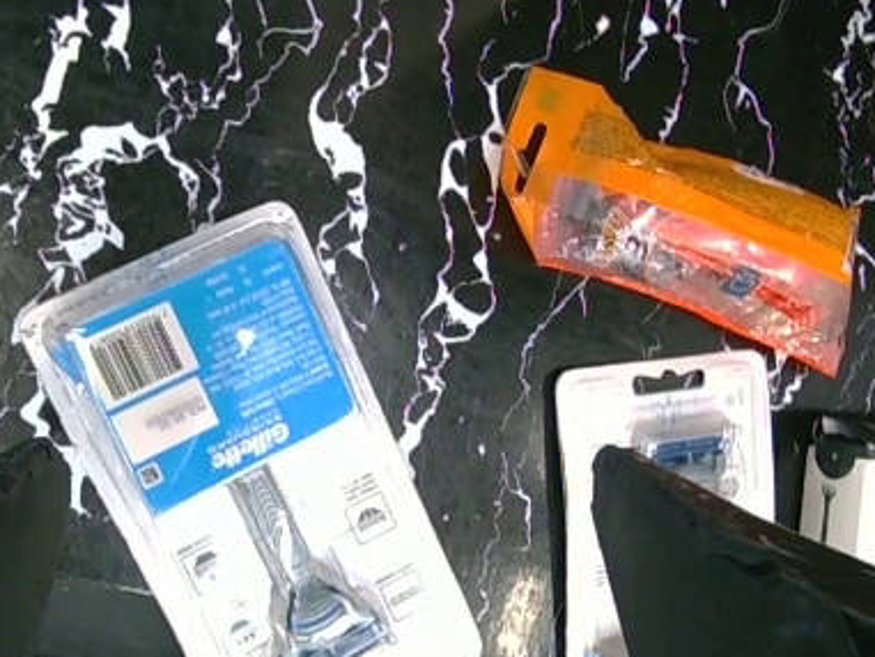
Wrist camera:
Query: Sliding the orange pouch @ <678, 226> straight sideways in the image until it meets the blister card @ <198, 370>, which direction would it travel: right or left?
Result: Left
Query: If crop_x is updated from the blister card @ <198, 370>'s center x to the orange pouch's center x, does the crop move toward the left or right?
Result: Right
